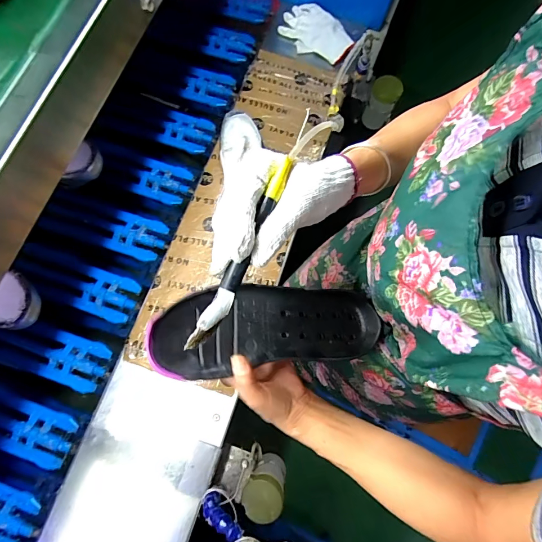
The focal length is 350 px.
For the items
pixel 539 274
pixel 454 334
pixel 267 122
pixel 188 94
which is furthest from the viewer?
pixel 188 94

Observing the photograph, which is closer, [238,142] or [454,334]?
[454,334]

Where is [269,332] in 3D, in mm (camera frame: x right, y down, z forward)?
(-1, 70, 401)

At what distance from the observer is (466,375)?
0.232 metres

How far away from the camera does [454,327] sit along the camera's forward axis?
23.4cm

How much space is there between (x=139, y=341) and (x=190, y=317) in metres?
0.352

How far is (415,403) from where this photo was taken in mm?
438

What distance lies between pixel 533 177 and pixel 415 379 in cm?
16.5

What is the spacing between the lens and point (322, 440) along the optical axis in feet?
1.269

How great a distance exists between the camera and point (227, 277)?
0.910 ft

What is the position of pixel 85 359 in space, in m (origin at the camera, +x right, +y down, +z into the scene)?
(-0.367, 0.176, 0.690)

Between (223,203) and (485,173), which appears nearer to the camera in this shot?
(485,173)

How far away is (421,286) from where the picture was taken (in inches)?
9.71

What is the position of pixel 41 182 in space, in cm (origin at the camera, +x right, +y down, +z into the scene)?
(-48.3, -18.7, 73.1)

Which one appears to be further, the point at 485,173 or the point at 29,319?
the point at 29,319

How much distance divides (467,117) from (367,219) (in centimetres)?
23.8

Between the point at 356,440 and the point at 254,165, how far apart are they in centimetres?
57.6

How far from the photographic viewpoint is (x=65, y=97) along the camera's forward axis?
2.388ft

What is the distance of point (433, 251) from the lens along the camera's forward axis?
240 millimetres

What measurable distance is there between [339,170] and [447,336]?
17.0 centimetres

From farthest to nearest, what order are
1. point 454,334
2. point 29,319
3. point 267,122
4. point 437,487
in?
point 267,122, point 29,319, point 437,487, point 454,334

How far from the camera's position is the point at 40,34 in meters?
0.380

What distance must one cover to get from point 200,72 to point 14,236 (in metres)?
0.601
